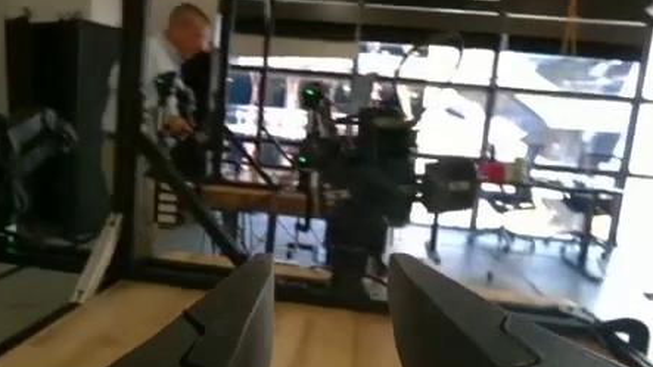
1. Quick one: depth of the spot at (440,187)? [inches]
21.2 in
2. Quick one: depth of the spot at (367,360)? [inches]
22.4 in
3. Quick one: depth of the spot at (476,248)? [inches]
184.7 in
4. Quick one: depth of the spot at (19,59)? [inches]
137.0 in
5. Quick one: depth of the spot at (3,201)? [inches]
30.0 in
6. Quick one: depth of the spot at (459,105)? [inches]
184.4 in
